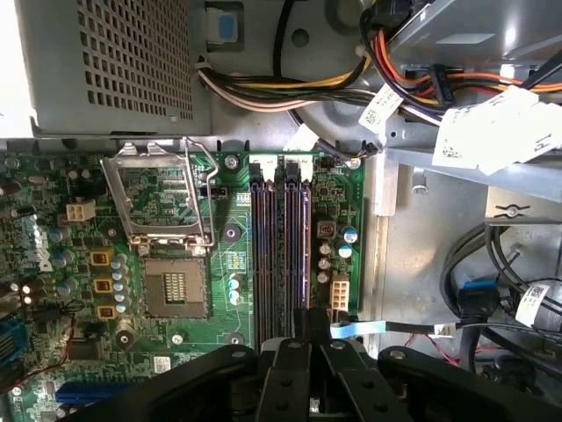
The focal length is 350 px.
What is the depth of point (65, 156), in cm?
20.7
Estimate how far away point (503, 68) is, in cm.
19.5
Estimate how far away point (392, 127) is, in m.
0.204
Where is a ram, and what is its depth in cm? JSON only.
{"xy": [304, 246], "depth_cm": 20.5}
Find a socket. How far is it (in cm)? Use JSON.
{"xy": [171, 287], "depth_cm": 22.4}
